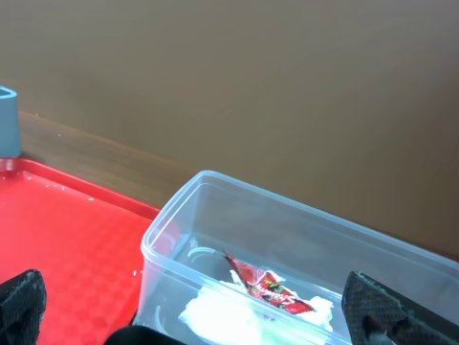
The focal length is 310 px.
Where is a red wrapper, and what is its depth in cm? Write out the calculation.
Position in the image: (266, 288)
Edges: (236, 273), (311, 306)
Size in the image = √((311 − 236)² + (306 − 273)²) = 82 px
Actual size ≈ 8.6 cm
Depth = focal length × actual size / size in the image = 310 × 8.6 / 82 = 32.5 cm
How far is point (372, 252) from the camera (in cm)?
34.9
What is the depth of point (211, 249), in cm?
40.2
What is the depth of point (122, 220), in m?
0.420
